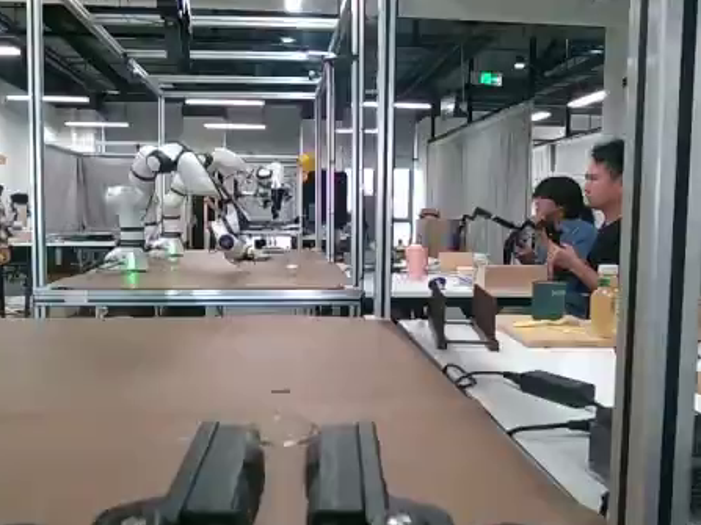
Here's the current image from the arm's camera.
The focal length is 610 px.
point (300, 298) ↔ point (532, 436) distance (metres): 1.5
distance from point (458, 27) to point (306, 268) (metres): 4.0
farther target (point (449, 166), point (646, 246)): point (449, 166)
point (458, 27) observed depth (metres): 5.9
